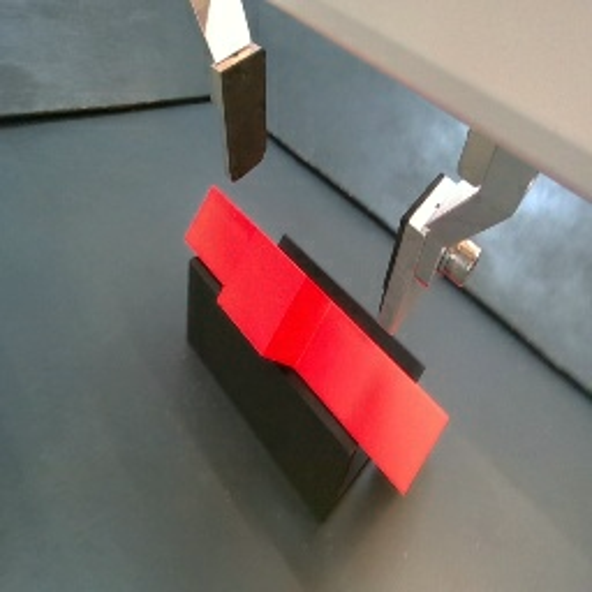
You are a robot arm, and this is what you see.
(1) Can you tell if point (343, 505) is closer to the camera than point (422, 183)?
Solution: yes
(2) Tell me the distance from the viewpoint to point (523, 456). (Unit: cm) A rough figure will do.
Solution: 24
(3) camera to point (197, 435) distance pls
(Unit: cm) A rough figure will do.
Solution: 20
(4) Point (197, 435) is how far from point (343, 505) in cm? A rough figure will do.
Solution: 8
